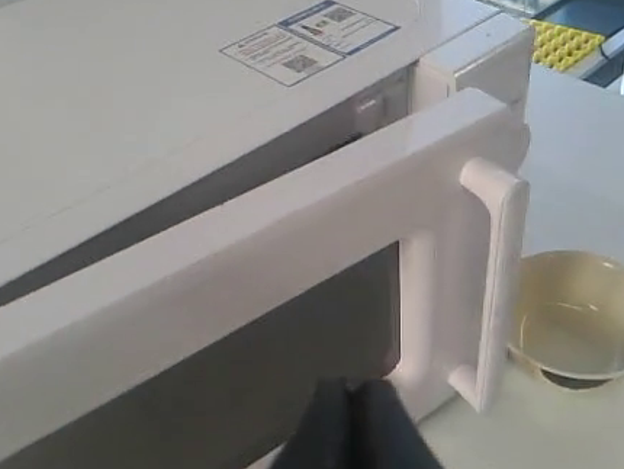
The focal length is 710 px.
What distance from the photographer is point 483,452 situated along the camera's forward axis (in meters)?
0.511

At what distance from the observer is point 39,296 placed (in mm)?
297

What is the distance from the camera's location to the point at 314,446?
9.2 cm

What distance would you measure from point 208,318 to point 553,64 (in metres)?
2.442

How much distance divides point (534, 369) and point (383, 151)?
0.258 meters

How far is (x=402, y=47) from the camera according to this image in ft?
1.443

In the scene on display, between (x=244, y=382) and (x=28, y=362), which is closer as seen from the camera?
(x=28, y=362)

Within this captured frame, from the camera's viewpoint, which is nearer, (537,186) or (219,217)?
(219,217)

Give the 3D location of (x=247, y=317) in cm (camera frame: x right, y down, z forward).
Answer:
(-3.1, 4.0, 34.3)

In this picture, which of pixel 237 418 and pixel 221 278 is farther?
pixel 237 418

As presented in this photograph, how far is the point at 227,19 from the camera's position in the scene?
1.656 feet

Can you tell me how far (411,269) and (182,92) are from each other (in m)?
0.171

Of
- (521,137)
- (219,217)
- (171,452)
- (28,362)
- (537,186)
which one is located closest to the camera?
(28,362)

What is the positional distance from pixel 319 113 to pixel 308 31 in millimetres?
108

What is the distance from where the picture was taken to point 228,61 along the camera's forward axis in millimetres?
452

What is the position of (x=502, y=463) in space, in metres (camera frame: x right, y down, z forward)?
(0.135, 0.162, 0.502)

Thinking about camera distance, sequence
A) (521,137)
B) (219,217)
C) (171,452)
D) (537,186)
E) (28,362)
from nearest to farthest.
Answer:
(28,362)
(219,217)
(171,452)
(521,137)
(537,186)

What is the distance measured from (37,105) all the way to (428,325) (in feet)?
0.896

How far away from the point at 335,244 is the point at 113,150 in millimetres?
131

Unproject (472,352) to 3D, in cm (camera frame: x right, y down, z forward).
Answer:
(11.4, 8.4, 50.4)

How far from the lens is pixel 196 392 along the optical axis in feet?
1.197

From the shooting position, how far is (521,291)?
22.74 inches

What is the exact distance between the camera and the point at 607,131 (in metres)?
0.815
